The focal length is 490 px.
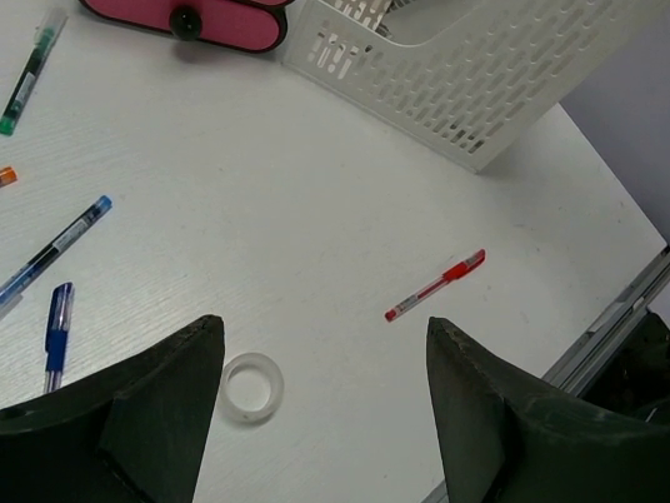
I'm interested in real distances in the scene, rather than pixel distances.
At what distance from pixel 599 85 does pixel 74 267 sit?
0.726m

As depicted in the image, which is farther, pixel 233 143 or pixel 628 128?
pixel 628 128

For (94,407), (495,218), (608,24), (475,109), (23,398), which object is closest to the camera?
(94,407)

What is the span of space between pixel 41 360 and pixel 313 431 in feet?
0.677

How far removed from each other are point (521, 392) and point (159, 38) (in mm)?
513

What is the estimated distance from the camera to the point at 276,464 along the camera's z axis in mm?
370

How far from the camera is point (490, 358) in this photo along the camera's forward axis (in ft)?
0.345

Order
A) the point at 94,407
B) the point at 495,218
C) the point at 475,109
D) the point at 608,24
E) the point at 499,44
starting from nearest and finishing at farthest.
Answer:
the point at 94,407 < the point at 608,24 < the point at 499,44 < the point at 475,109 < the point at 495,218

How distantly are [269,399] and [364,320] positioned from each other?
0.378ft

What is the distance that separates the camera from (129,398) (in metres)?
0.085

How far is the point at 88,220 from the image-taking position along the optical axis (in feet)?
1.269

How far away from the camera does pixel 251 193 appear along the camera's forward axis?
46.1 centimetres

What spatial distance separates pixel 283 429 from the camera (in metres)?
0.383

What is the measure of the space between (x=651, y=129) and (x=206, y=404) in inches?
30.24

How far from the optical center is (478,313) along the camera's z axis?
504 mm

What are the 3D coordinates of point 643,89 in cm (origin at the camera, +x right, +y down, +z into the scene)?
(42.7, -22.4, 67.8)

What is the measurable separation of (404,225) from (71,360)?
0.327 meters

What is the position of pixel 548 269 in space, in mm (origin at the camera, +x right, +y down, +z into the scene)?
(249, 21, 569)

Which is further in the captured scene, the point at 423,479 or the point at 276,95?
the point at 276,95

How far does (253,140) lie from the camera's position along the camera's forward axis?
0.486 metres

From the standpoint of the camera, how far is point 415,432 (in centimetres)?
42.4

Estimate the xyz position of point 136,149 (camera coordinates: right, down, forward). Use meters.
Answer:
(-0.173, -0.089, 0.434)

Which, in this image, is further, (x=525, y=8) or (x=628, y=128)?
(x=628, y=128)
